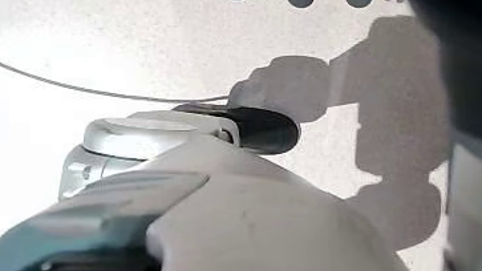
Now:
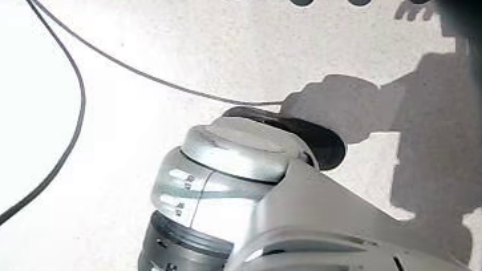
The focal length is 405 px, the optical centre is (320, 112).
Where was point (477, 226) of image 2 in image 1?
[443, 178]
